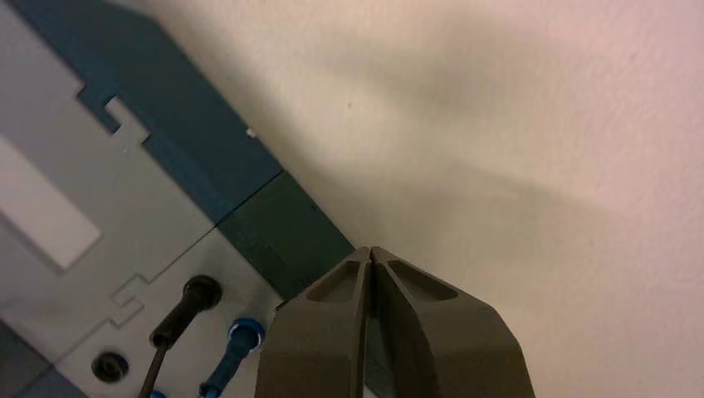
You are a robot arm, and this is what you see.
the spot at pixel (413,313) camera range:
0.081 metres.
the spot at pixel (312,343) distance to camera:
0.072 metres.
closer: the spot at pixel (491,377) or the spot at pixel (402,271):
The spot at pixel (491,377).
spatial distance the spot at pixel (491,377) to the spot at pixel (315,351):
0.035 metres.
the spot at pixel (435,373) depth:
0.068 metres.
measured depth of the spot at pixel (315,351):
0.070 metres.
